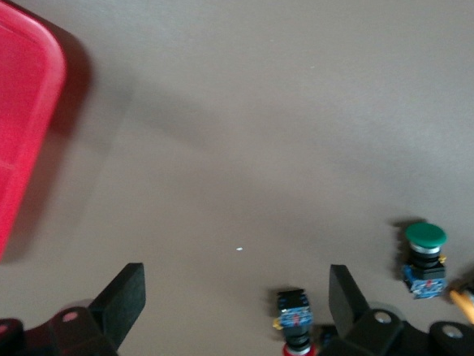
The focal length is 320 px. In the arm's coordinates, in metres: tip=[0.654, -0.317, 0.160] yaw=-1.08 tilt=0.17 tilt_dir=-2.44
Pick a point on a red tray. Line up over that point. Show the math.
Red tray: pixel (30, 62)
Going straight down, the gripper lands at: (241, 184)
Gap right in the image ≈ -0.187 m
Gap up in the image ≈ 0.121 m
Image right, in the arm's axes = (cos(yaw), sin(yaw)) = (cos(-1.08), sin(-1.08)) = (0.471, -0.882)
Image up, in the arm's axes = (-sin(yaw), cos(yaw)) = (0.882, 0.471)
Move = gap right × image right + gap up × image up = -0.187 × (0.471, -0.882) + 0.121 × (0.882, 0.471) = (0.019, 0.222) m
New position = tip + move = (0.654, -0.317) + (0.019, 0.222) = (0.673, -0.095) m
Length of the move = √(0.019² + 0.222²) = 0.223 m
Lined up already (within 0.02 m)? 0.223 ≥ 0.02, so no
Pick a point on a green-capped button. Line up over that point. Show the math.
Green-capped button: pixel (423, 234)
Going straight down, the gripper lands at: (241, 184)
Gap right in the image ≈ 0.187 m
Gap up in the image ≈ -0.055 m
Image right, in the arm's axes = (cos(yaw), sin(yaw)) = (cos(-1.08), sin(-1.08)) = (0.471, -0.882)
Image up, in the arm's axes = (-sin(yaw), cos(yaw)) = (0.882, 0.471)
Move = gap right × image right + gap up × image up = 0.187 × (0.471, -0.882) + (-0.055) × (0.882, 0.471) = (0.040, -0.191) m
New position = tip + move = (0.654, -0.317) + (0.040, -0.191) = (0.694, -0.508) m
Length of the move = √(0.040² + (-0.191)²) = 0.195 m
Lined up already (within 0.02 m)? 0.195 ≥ 0.02, so no
